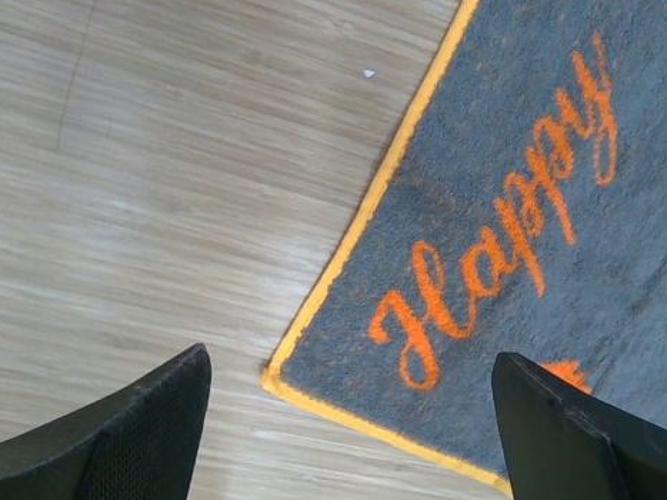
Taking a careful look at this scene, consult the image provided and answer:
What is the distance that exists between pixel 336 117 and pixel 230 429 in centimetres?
15.9

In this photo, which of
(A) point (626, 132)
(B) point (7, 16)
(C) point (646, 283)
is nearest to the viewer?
(B) point (7, 16)

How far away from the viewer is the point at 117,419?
0.093m

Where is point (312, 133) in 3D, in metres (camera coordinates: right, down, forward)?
(-0.009, -0.049, 0.241)

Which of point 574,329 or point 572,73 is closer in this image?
point 572,73

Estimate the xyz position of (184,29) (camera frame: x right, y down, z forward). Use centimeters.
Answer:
(-5.7, -8.5, 22.7)

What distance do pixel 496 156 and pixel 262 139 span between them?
0.103 m

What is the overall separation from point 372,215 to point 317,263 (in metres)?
0.033

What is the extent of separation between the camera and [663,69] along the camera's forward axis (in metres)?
0.243

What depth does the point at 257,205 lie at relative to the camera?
24.8cm

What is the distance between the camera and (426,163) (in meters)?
0.248

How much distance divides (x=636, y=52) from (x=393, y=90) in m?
0.108

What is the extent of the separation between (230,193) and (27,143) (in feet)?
0.267

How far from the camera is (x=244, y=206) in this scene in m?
0.248

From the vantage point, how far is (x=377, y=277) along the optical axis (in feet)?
0.859

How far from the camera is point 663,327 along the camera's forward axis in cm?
28.0

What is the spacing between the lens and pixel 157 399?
0.109 metres

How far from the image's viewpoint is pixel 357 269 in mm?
260

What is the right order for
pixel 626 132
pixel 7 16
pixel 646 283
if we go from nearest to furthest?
pixel 7 16, pixel 626 132, pixel 646 283

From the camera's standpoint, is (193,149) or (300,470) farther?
(300,470)

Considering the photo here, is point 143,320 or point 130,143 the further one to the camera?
point 143,320

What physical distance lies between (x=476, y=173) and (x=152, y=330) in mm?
164

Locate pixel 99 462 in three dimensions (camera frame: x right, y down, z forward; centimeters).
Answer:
(-3.5, 3.2, 8.4)
